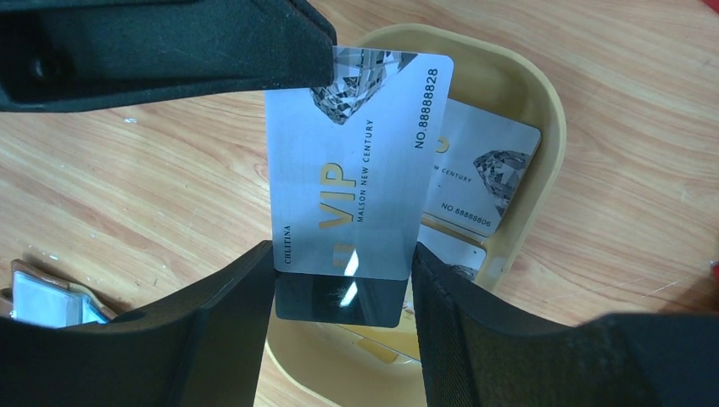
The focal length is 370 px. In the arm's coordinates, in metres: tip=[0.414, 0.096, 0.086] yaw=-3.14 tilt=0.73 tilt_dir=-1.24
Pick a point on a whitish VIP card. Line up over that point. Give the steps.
Whitish VIP card: pixel (353, 131)
Going straight down, the gripper lands at: (341, 249)
Error right in the picture ≈ 0.012 m
Error up in the picture ≈ 0.047 m
Picture right, in the arm's axes = (cos(yaw), sin(yaw)) = (cos(-3.14), sin(-3.14)) = (-1.000, -0.002)
Picture up, in the arm's axes = (-sin(yaw), cos(yaw)) = (0.002, -1.000)
Move = error right × picture right + error up × picture up = 0.012 × (-1.000, -0.002) + 0.047 × (0.002, -1.000) = (-0.012, -0.047) m
New position = tip + move = (0.414, 0.096) + (-0.012, -0.047) = (0.402, 0.049) m
Distance to move = √((-0.012)² + (-0.047)²) = 0.049 m
Lined up to begin with (within 0.02 m)? 0.049 ≥ 0.02, so no
